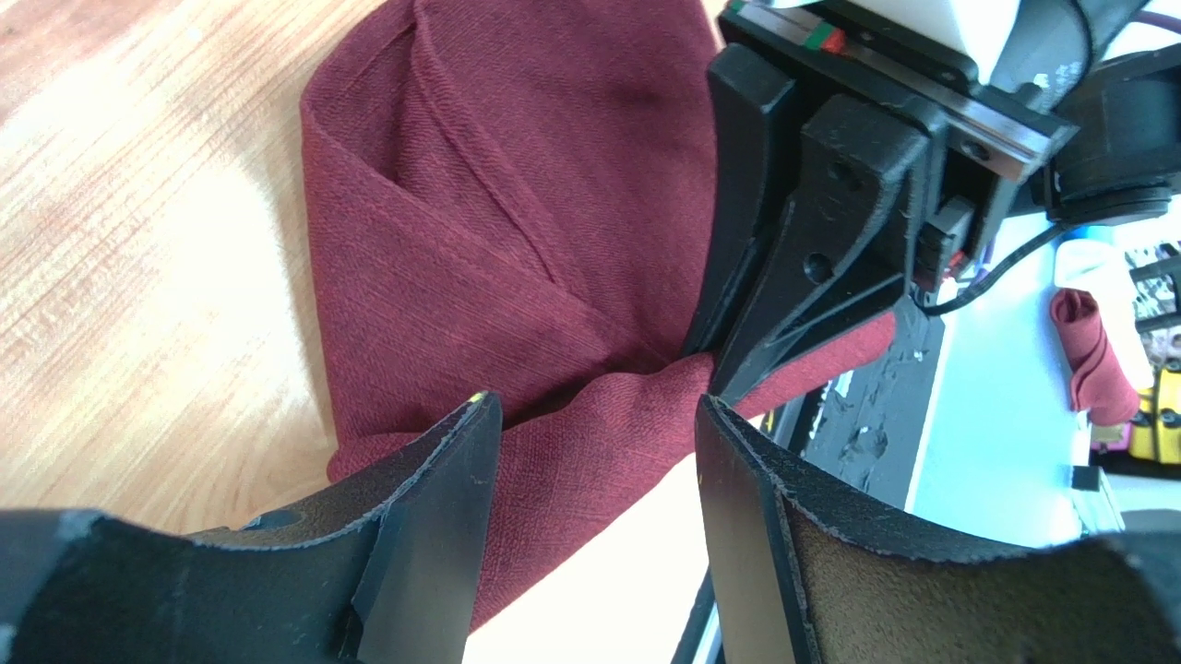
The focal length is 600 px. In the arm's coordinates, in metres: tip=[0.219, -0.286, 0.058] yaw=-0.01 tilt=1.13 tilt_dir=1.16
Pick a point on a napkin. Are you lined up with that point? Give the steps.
Napkin: at (458, 221)
Going straight down, the gripper lands at: (523, 411)
Offset right in the picture ≈ -0.017 m
Offset up in the picture ≈ 0.056 m
Picture right, in the arm's axes = (cos(yaw), sin(yaw)) = (cos(-0.01), sin(-0.01)) = (1.000, -0.010)
Picture up, in the arm's axes = (-sin(yaw), cos(yaw)) = (0.010, 1.000)
Move = offset right × picture right + offset up × picture up = -0.017 × (1.000, -0.010) + 0.056 × (0.010, 1.000) = (-0.016, 0.056) m
Target = tip + move = (0.219, -0.286) + (-0.016, 0.056) = (0.203, -0.230) m
Distance to move = √((-0.016)² + 0.056²) = 0.058 m
Lined up (within 0.02 m)? 0.058 ≥ 0.02, so no
